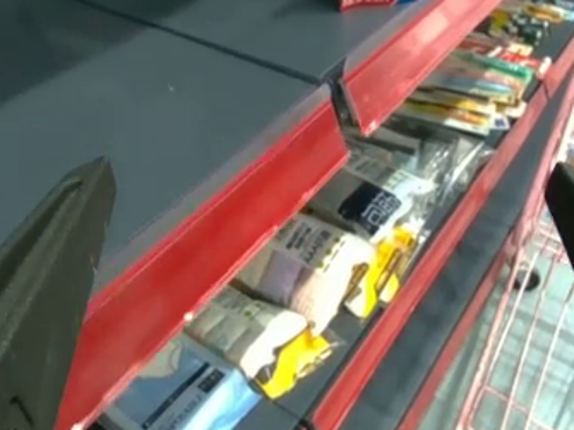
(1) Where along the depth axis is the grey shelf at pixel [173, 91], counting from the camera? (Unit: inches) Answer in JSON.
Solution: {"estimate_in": 13}
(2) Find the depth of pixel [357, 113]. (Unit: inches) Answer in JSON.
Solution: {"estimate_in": 13}
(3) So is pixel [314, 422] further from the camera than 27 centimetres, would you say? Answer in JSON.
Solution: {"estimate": true}
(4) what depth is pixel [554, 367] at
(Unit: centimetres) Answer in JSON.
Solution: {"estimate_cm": 123}
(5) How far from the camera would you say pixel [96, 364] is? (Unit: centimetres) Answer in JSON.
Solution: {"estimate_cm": 23}
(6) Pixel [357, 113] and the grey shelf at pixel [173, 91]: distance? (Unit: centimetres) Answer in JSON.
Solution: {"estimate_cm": 11}
